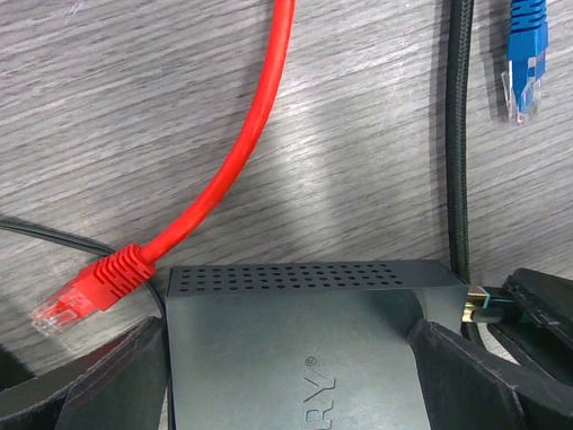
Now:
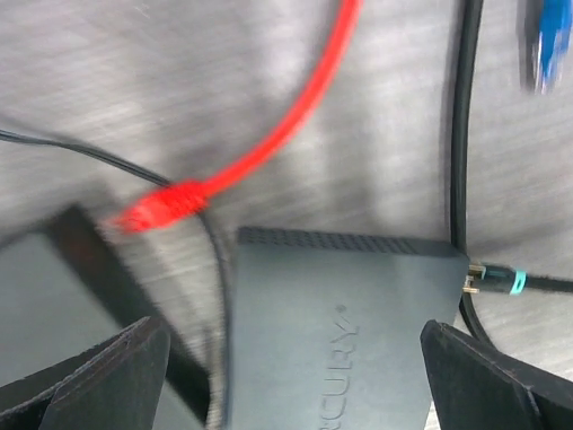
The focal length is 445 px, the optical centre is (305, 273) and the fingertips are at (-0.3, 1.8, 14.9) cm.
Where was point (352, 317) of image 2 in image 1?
[326, 370]
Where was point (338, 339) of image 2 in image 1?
[312, 396]
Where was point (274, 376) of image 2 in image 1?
out of view
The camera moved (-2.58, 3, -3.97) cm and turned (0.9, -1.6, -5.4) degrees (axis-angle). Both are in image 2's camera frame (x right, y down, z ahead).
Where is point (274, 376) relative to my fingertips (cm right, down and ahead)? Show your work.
Match in image 1: out of view, so can't triangulate
Depth ≈ 19.6 cm
Right of the camera = (x - centre x) · depth / focal length = (274 - 305) · 19.6 / 445 = -1.4 cm
Down from the camera = (y - centre y) · depth / focal length = (376 - 273) · 19.6 / 445 = 4.5 cm
From the fingertips = (right, down, depth) - fingertips = (-1.4, 4.5, 19.6) - (-0.3, 1.8, 14.9) = (-1.1, 2.7, 4.7) cm
Between the fingers? no
